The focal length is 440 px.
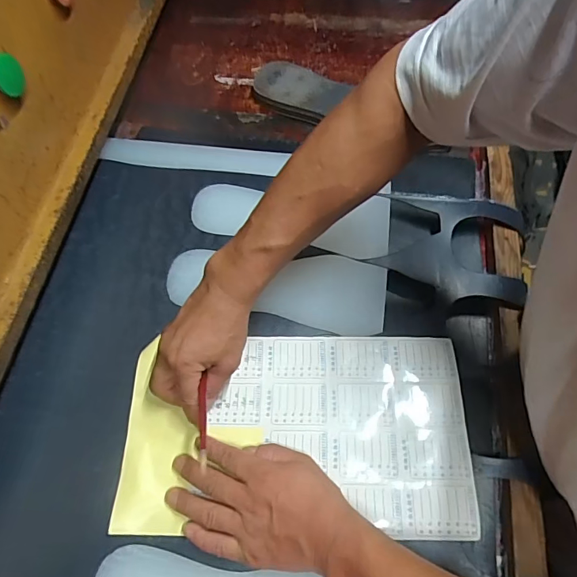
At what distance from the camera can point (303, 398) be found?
1.547 feet

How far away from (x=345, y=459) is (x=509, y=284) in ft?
0.93

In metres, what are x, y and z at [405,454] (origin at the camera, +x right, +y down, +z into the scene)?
(0.119, 0.169, 0.445)

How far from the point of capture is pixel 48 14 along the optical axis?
508 mm

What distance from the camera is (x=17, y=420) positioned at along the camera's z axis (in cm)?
47.0

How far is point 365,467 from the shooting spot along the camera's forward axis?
1.445 ft

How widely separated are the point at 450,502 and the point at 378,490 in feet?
0.23

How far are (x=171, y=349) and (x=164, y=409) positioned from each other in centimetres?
9.6

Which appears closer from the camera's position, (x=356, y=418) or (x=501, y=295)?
(x=356, y=418)

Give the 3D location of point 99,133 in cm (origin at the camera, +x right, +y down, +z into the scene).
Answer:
(-25.6, -21.0, 59.1)

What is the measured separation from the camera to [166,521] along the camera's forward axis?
16.54 inches

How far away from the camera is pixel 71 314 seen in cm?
53.4

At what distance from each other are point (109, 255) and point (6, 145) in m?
0.16

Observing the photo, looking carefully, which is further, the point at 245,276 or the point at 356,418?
the point at 356,418

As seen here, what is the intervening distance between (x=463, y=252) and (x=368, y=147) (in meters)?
0.29

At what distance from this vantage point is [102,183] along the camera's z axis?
2.009 ft

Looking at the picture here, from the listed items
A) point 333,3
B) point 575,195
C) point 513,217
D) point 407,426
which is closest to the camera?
point 575,195

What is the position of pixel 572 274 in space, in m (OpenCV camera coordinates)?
(0.193, -0.009, 0.297)

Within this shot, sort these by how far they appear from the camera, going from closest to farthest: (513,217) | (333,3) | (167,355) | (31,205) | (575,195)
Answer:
(575,195) < (167,355) < (31,205) < (513,217) < (333,3)

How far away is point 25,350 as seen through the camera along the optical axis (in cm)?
50.7

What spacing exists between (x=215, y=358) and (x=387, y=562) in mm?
217

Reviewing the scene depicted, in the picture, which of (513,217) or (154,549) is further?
(513,217)

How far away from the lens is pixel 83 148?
0.56m
